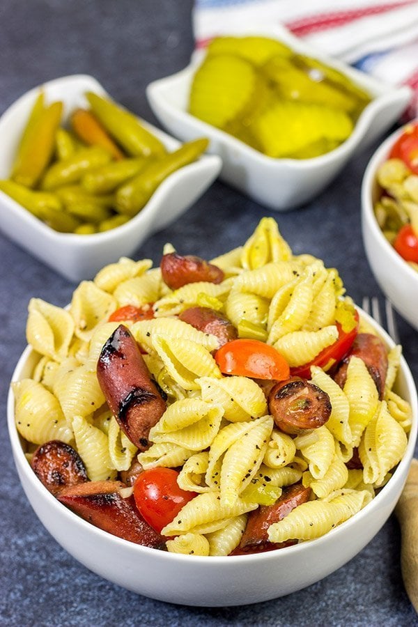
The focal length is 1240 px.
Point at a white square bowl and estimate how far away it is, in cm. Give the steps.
Location: (263, 168)
Edges: (161, 122), (382, 132)
Span in the image = sqrt((382 - 161)**2 + (132 - 122)**2) = 221 px
True span ~ 10.6 cm
Depth = focal length * true span / span in the image = 1240 * 10.6 / 221 = 59.5 cm
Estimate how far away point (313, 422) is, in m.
0.393
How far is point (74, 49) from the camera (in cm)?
70.8
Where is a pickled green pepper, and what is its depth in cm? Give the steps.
Location: (155, 177)
Edges: (116, 208), (205, 138)
Span in the image = sqrt((205 - 116)**2 + (208 - 138)**2) = 113 px
True span ~ 5.1 cm
Depth = focal length * true span / span in the image = 1240 * 5.1 / 113 = 56.0 cm
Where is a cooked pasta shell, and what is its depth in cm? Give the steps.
Location: (317, 517)
Edges: (268, 537), (369, 496)
Span in the image = sqrt((369 - 268)**2 + (537 - 496)**2) = 109 px
True span ~ 3.4 cm
Depth = focal length * true span / span in the image = 1240 * 3.4 / 109 = 38.7 cm
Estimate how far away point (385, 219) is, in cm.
53.5
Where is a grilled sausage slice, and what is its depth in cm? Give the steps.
Location: (129, 387)
Edges: (115, 330), (147, 447)
Span in the image = sqrt((147 - 115)**2 + (447 - 330)**2) = 121 px
True span ~ 4.0 cm
Depth = focal length * true span / span in the image = 1240 * 4.0 / 121 = 41.0 cm
